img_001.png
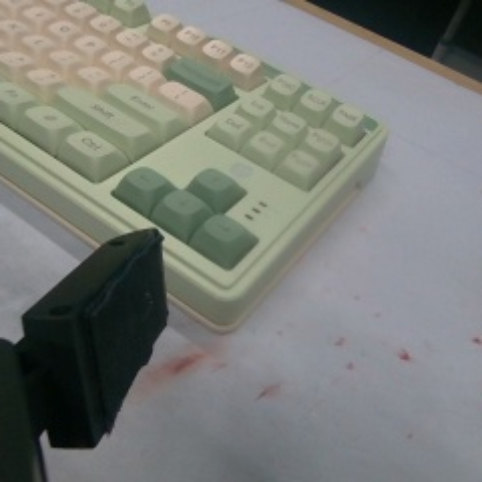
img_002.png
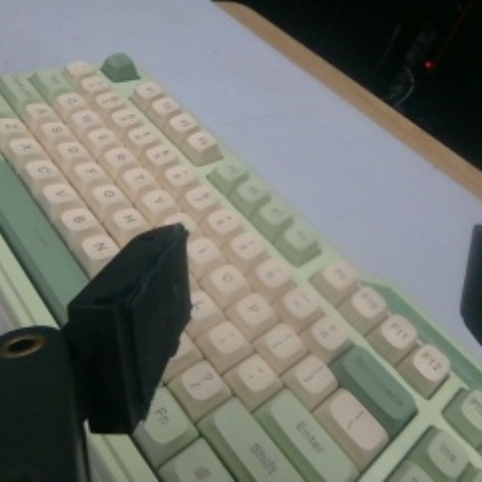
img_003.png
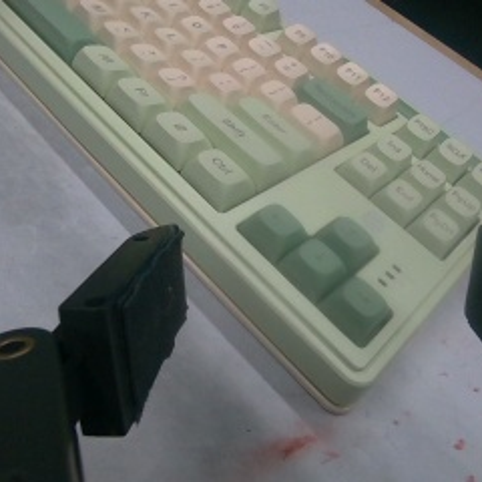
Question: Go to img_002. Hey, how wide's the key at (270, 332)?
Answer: 1.6 centimeters

